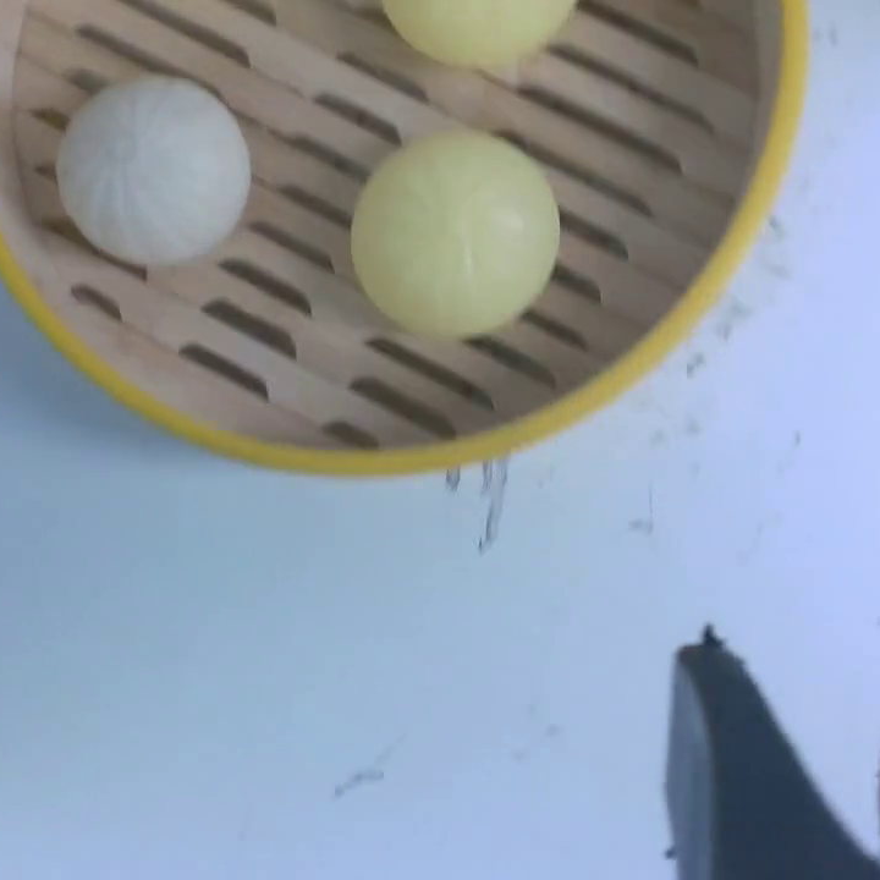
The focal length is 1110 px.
[INFO] the basket z-depth: 32.1cm
[INFO] gripper opening for the pale yellow dome-shaped bun at 455,240: 5.4cm
[INFO] the pale yellow dome-shaped bun at 455,240 observed depth: 27.7cm
